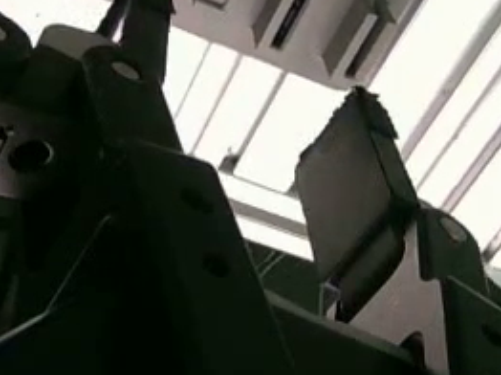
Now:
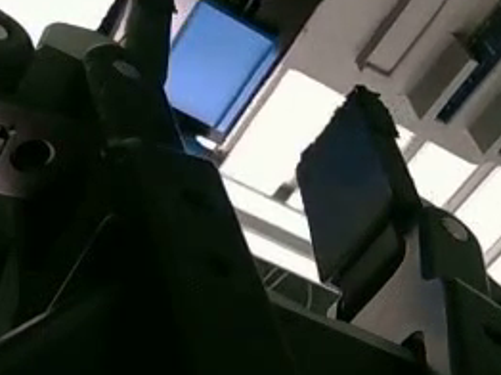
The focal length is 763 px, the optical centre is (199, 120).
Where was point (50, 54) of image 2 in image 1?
on the gripper
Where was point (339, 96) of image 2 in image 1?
[190, 35]
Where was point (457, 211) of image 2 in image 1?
hidden
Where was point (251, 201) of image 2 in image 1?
hidden
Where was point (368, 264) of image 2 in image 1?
on the gripper
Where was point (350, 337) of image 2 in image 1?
on the gripper
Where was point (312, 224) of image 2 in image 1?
on the gripper
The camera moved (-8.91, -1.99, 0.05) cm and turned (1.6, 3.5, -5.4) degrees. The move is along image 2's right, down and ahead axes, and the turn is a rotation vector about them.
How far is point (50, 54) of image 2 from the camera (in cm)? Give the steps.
Match in image 1: it moves with the camera, so can't triangulate
Depth by eye ≈ 11.5 cm
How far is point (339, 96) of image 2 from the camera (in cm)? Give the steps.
Match in image 1: (190, 35)
Lens distortion: small
Without the rotation = (190, 35) rotated by (-1.6, -3.5, 5.4) degrees = (150, 54)
Shift in x = 150 − 339 = -189 px
Pixels from centre = 150 − 199 = -49 px
Depth = (focal length × move right − pixels from centre × move ahead) / shift = (763 × (-8.91) − (-49) × 0.05) / (-189) = (-6798.33 − (-2.45)) / (-189) = -6795.88 / (-189) = 36.0 cm
